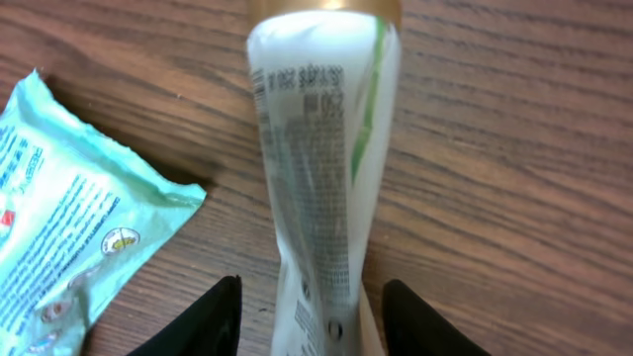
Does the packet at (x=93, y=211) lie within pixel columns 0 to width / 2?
yes
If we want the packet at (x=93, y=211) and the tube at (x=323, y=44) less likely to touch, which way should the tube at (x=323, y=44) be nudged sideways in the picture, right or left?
right
